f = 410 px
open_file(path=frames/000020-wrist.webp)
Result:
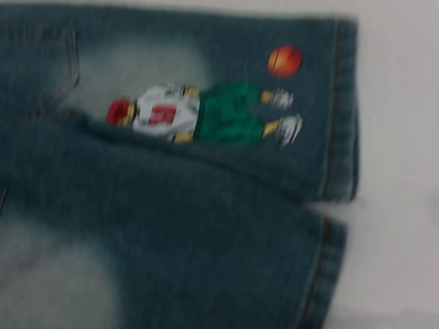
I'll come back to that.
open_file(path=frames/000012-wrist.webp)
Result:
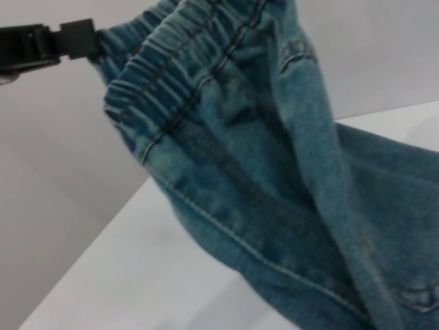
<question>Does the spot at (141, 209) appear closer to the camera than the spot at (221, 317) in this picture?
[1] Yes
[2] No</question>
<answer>2</answer>
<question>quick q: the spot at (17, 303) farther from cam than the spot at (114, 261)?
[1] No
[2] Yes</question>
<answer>2</answer>
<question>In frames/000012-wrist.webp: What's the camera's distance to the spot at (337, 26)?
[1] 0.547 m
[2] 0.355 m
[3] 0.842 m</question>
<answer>2</answer>
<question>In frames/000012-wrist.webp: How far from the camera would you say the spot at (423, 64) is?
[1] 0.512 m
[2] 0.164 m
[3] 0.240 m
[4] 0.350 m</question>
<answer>4</answer>
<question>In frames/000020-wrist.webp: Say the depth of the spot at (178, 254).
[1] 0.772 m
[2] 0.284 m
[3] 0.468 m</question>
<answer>2</answer>
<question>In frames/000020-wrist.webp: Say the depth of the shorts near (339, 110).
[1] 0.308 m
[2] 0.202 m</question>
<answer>1</answer>
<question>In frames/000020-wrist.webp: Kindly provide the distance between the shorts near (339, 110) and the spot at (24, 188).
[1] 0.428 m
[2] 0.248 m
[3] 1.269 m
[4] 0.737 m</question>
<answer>2</answer>
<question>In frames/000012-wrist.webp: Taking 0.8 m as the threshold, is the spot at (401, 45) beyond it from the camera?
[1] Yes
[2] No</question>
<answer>2</answer>
